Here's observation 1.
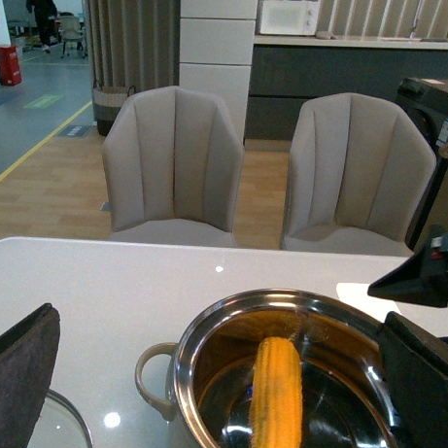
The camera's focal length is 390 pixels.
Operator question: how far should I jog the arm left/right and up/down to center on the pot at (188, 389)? 0.003 m to the left, 0.219 m down
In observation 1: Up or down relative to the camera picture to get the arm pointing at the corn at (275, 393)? down
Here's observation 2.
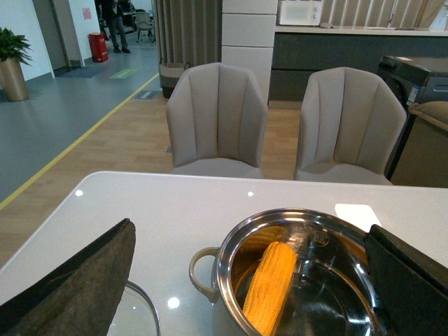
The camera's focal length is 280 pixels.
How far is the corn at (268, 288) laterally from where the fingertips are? 0.054 m to the right
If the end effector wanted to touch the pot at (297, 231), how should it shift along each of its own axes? 0.109 m to the right, 0.231 m down, 0.254 m forward
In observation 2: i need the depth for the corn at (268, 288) 0.376 m
